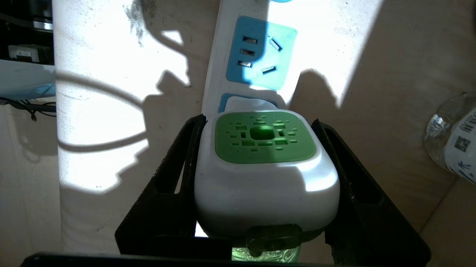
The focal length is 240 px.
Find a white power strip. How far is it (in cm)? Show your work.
Position in the image: (280, 13)
Opposite edges: (212, 50), (299, 64)
Span in pixels = sqrt((299 - 212)^2 + (64 - 50)^2) = 88 px
Physical span ≈ 6.4 cm
Distance from the camera = focal length * physical span / span in pixels = 240 * 6.4 / 88 = 17.5 cm
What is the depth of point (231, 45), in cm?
16.0
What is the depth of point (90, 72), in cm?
16.0
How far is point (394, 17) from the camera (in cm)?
17.5
